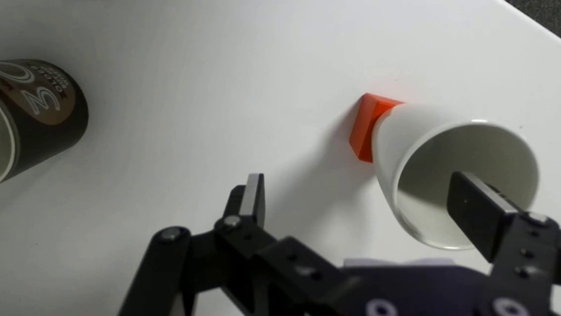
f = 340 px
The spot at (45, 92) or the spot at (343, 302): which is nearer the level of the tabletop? spot at (45, 92)
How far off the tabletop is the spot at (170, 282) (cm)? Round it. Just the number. 23
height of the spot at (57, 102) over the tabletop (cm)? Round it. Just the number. 4
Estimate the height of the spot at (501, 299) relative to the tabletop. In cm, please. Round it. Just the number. 25
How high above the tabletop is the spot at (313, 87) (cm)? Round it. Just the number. 0
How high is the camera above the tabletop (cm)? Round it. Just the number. 31
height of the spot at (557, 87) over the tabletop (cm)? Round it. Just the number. 0
